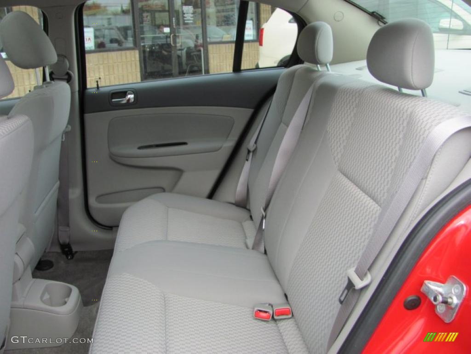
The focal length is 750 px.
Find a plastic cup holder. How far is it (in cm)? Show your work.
Location: (56, 294)
Endpoints: (41, 298), (71, 290)
Span in the image = √((71 − 41)² + (298 − 290)²) = 31 px
Physical span ≈ 9.5 cm
Distance = focal length × physical span / span in the image = 750 × 9.5 / 31 = 229.8 cm
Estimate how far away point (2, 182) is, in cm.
163.4
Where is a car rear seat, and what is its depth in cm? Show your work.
Location: (226, 215)
Endpoints: (118, 250), (331, 33)
Span in the image = √((331 − 118)² + (250 − 33)²) = 304 px
Physical span ≈ 89.5 cm
Distance = focal length × physical span / span in the image = 750 × 89.5 / 304 = 220.8 cm
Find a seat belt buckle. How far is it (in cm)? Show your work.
Location: (354, 283)
Endpoints: (338, 298), (367, 271)
Span in the image = √((367 − 338)² + (298 − 271)²) = 40 px
Physical span ≈ 8.2 cm
Distance = focal length × physical span / span in the image = 750 × 8.2 / 40 = 153.7 cm
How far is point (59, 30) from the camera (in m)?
2.44
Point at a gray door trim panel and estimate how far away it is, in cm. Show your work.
Location: (191, 92)
Endpoints: (83, 100), (276, 83)
Span in the image = √((276 − 83)² + (100 − 83)²) = 194 px
Physical span ≈ 68.2 cm
Distance = focal length × physical span / span in the image = 750 × 68.2 / 194 = 263.7 cm
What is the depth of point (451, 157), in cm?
150.3
